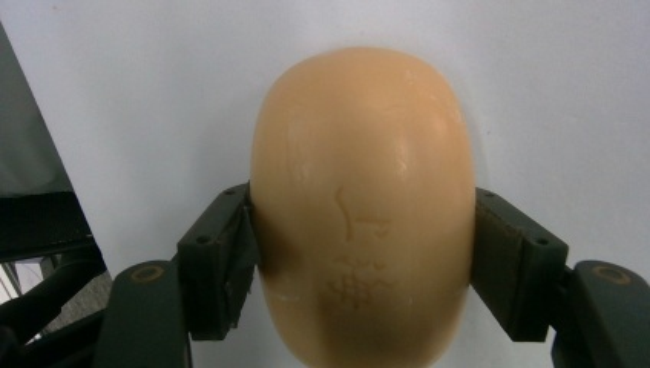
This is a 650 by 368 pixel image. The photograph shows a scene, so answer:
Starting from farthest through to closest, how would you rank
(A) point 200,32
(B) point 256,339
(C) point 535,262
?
(B) point 256,339
(A) point 200,32
(C) point 535,262

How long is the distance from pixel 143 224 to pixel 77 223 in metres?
0.25

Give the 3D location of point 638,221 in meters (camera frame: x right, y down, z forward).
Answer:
(0.119, 0.014, 0.126)

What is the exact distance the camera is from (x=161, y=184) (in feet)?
0.40

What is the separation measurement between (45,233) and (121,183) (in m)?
0.26

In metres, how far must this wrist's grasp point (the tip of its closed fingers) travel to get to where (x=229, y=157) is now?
0.05

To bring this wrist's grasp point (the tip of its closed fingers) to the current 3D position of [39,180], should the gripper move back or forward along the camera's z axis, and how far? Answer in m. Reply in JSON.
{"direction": "forward", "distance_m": 0.101}

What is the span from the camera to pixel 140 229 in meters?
0.13

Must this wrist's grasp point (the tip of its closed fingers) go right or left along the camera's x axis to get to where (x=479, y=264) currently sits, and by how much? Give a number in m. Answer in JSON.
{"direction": "right", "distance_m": 0.031}

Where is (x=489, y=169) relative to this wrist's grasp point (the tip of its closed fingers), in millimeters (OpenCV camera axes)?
(52, -12, 10)

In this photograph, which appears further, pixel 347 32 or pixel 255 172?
pixel 347 32

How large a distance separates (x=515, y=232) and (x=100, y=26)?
136 mm

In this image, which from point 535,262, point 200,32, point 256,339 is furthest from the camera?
point 256,339

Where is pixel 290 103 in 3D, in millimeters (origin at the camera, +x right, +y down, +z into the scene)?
(-8, -19, 78)

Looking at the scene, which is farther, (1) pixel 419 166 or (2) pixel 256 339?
(2) pixel 256 339

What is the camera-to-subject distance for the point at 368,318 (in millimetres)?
79

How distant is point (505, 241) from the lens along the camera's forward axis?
3.01 inches

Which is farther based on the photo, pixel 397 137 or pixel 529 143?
pixel 529 143

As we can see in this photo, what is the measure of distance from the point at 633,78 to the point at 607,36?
18 millimetres

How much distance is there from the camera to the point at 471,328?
0.439 feet

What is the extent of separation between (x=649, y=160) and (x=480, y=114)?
0.06 metres

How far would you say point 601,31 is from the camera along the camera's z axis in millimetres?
108

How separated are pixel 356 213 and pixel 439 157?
0.02 metres

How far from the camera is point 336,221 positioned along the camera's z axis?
0.08 meters

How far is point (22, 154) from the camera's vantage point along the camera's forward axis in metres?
0.20

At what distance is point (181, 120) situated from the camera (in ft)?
0.38

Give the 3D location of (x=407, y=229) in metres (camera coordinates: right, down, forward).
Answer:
(0.019, 0.010, 0.076)
